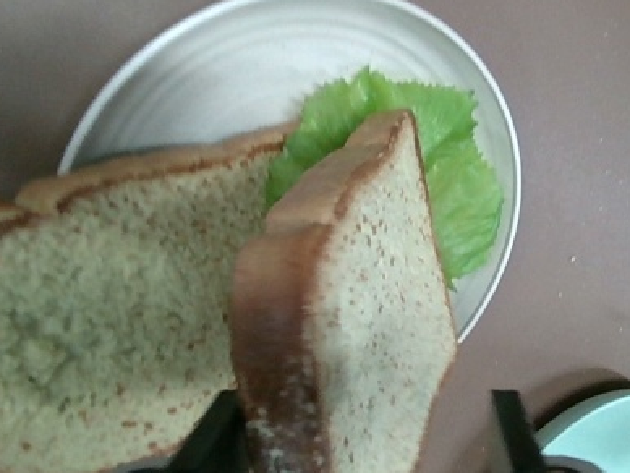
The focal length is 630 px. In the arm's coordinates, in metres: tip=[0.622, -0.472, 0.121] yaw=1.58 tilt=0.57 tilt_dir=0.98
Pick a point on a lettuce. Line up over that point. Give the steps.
Lettuce: pixel (465, 198)
Going straight down, the gripper lands at: (369, 419)
Error right in the image ≈ 0.090 m
Error up in the image ≈ 0.006 m
Image right, in the arm's axes = (cos(yaw), sin(yaw)) = (cos(1.58), sin(1.58)) = (-0.009, 1.000)
Image up, in the arm's axes = (-sin(yaw), cos(yaw)) = (-1.000, -0.009)
Move = error right · image right + error up · image up = 0.090 · (-0.009, 1.000) + 0.006 · (-1.000, -0.009) = (-0.007, 0.090) m
New position = tip + move = (0.622, -0.472) + (-0.007, 0.090) = (0.615, -0.382) m
Length of the move = √((-0.007)² + 0.090²) = 0.090 m
Already lined up (within 0.02 m)? 0.090 ≥ 0.02, so no
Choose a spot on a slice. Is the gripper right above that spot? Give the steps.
Slice: pixel (70, 340)
Going straight down, the gripper lands at: (369, 419)
Error right in the image ≈ -0.069 m
Error up in the image ≈ 0.001 m
Image right, in the arm's axes = (cos(yaw), sin(yaw)) = (cos(1.58), sin(1.58)) = (-0.009, 1.000)
Image up, in the arm's axes = (-sin(yaw), cos(yaw)) = (-1.000, -0.009)
Move = error right · image right + error up · image up = -0.069 · (-0.009, 1.000) + 0.001 · (-1.000, -0.009) = (0.000, -0.069) m
New position = tip + move = (0.622, -0.472) + (0.000, -0.069) = (0.622, -0.541) m
Length of the move = √(0.000² + (-0.069)²) = 0.069 m
Lined up (within 0.02 m)? 0.069 ≥ 0.02, so no
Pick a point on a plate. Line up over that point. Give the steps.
Plate: pixel (235, 68)
Going straight down, the gripper lands at: (369, 419)
Error right in the image ≈ 0.002 m
Error up in the image ≈ 0.070 m
Image right, in the arm's axes = (cos(yaw), sin(yaw)) = (cos(1.58), sin(1.58)) = (-0.009, 1.000)
Image up, in the arm's axes = (-sin(yaw), cos(yaw)) = (-1.000, -0.009)
Move = error right · image right + error up · image up = 0.002 · (-0.009, 1.000) + 0.070 · (-1.000, -0.009) = (-0.070, 0.001) m
New position = tip + move = (0.622, -0.472) + (-0.070, 0.001) = (0.552, -0.471) m
Length of the move = √((-0.070)² + 0.001²) = 0.070 m
Already lined up (within 0.02 m)? 0.070 ≥ 0.02, so no
